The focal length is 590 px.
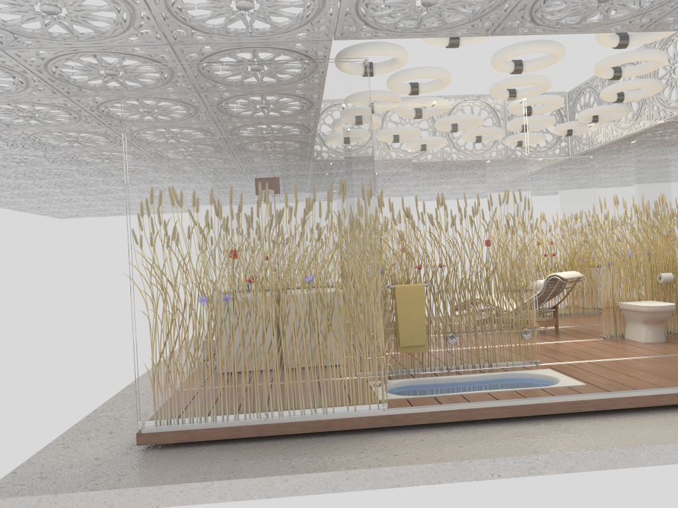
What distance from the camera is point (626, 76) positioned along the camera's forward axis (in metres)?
6.58

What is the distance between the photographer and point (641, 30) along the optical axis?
459 cm

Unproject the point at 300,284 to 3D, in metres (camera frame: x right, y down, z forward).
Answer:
(-0.28, 0.22, 4.27)

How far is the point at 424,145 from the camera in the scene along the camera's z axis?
18.4 feet

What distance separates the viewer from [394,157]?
5.60 meters

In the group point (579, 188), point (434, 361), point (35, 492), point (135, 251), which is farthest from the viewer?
point (579, 188)

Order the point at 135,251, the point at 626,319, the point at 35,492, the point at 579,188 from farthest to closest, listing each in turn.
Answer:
the point at 579,188, the point at 626,319, the point at 135,251, the point at 35,492

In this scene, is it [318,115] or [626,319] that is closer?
[318,115]

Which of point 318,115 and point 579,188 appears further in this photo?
point 579,188

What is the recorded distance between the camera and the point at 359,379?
430 centimetres

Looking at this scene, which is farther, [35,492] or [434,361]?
[434,361]

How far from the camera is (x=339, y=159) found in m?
4.30

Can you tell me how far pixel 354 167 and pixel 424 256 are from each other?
1614 mm

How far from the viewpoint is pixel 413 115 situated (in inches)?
221

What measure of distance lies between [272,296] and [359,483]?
142 cm

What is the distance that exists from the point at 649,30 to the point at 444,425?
3470mm

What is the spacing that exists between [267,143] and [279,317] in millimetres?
1268

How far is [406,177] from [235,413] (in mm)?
2718

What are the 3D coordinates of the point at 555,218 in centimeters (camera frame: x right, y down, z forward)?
(354, -58, 958)

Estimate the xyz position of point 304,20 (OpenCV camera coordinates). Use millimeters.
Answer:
(-239, -1612, 4043)

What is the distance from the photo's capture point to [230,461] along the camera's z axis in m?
3.89

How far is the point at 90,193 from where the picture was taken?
40.3 feet

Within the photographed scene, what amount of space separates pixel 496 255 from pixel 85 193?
9520 millimetres
